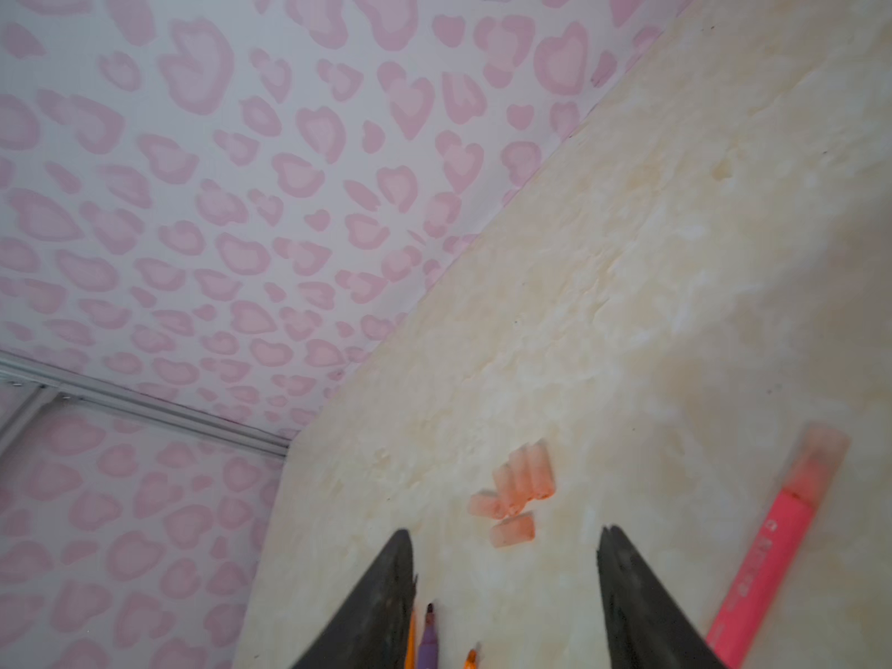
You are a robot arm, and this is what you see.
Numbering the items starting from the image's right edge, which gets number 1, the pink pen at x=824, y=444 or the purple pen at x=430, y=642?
the pink pen
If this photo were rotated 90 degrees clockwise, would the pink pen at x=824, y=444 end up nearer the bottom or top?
bottom
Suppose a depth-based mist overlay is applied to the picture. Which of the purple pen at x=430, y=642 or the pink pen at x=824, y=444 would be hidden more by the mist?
the purple pen
